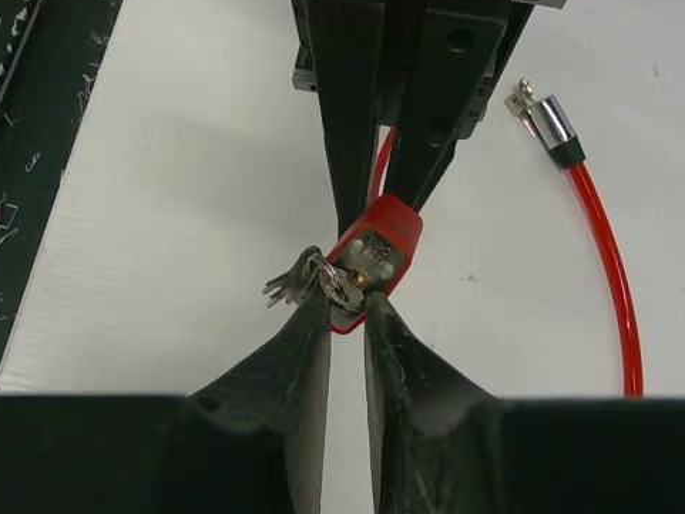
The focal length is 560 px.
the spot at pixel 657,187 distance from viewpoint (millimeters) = 516
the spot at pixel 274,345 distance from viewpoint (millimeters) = 106
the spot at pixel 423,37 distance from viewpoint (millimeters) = 144
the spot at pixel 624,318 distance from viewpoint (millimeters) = 443
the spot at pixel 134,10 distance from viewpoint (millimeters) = 333
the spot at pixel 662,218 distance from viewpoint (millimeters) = 507
